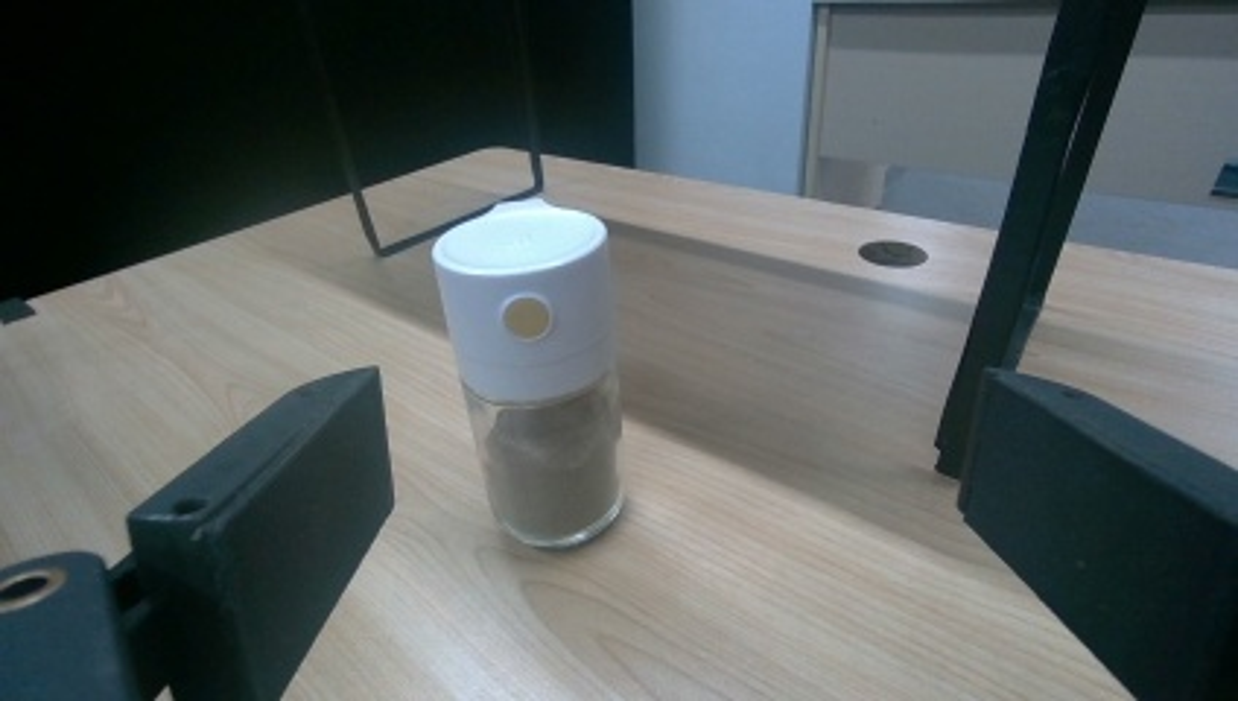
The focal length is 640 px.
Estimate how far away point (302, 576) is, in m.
0.071
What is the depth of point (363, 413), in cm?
8.5
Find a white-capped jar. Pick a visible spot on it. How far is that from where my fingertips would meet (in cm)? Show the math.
Where the fingertips would meet: pixel (668, 387), depth ≈ 11.2 cm
White-capped jar: pixel (532, 392), depth ≈ 26.9 cm
Forward = object depth - fingertip depth = 26.9 - 11.2 = 15.7 cm
Right of the fingertips ≈ -4.5 cm
Down from the fingertips ≈ 1.2 cm
Total distance = sqrt(forward^2 + right^2 + down^2) = sqrt(15.7^2 + (-4.5)^2 + 1.2^2) = 16.4 cm
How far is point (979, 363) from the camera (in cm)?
30.3
